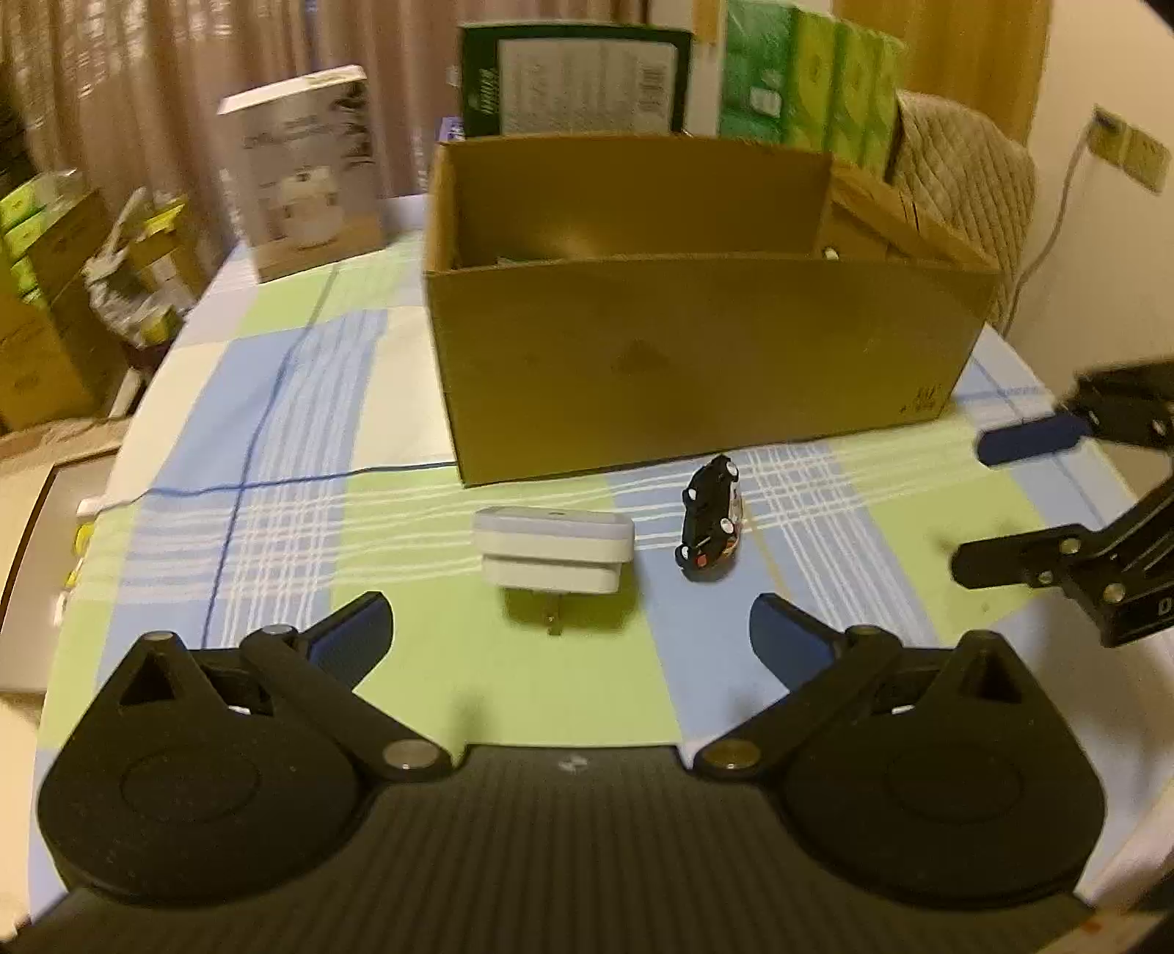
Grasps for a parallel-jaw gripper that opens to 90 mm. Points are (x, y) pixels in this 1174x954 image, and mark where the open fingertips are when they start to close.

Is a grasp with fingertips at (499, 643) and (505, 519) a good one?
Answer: Yes

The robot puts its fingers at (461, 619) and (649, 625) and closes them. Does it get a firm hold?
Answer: No

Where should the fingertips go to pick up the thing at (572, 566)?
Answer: [[465, 564], [641, 561]]

